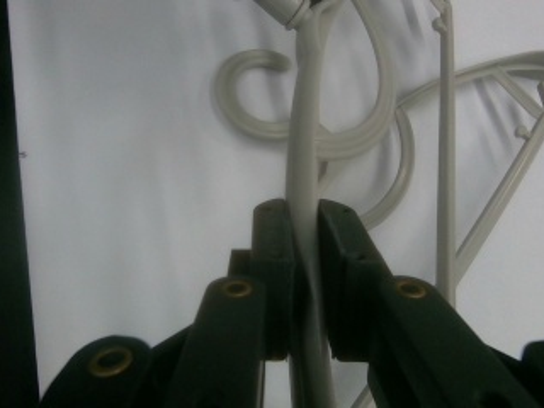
Prompt: how far away is the spot at pixel 308,228 from the camera in this shot
In centimeters, please. Reply in plain English.
Response: The camera is 9.2 centimetres from the spot at pixel 308,228.

Prompt: Calculate the distance from the spot at pixel 38,330 to the spot at pixel 473,128. In centimeters, please. Reply in plain English.
Response: Looks like 30.5 centimetres.

Prompt: Which of the spot at pixel 38,330 or the spot at pixel 266,182 is the shorter distance from the camera? Reply in plain English.
Response: Going with the spot at pixel 38,330.

Prompt: ok so the spot at pixel 179,84 and the spot at pixel 473,128, which one is further away from the camera in this shot
Reply in plain English.
Response: The spot at pixel 473,128 is farther.

Prompt: Roughly how far is the spot at pixel 48,28 from the spot at pixel 308,228 in the actual scene in centimeters? Reply in plain English.
Response: 19.6 centimetres

Prompt: What's the spatial distance between the spot at pixel 266,182 and the spot at pixel 179,84 in centimeters? Reply in plain English.
Response: It comes to 7.6 centimetres.

Prompt: Is the spot at pixel 48,28 set back farther from the camera than the spot at pixel 391,33? Return a boolean.
Response: false

